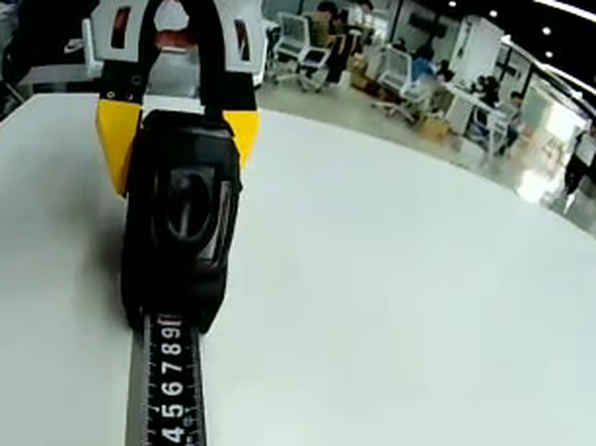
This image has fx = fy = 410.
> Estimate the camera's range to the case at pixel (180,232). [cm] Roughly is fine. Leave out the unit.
16
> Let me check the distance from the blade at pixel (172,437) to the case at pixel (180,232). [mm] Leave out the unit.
80
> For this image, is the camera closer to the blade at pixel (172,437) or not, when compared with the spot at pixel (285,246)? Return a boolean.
true
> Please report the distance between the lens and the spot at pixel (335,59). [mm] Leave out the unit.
4385
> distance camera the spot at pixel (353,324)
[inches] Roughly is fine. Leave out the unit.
9
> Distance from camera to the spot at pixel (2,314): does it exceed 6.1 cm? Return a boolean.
true
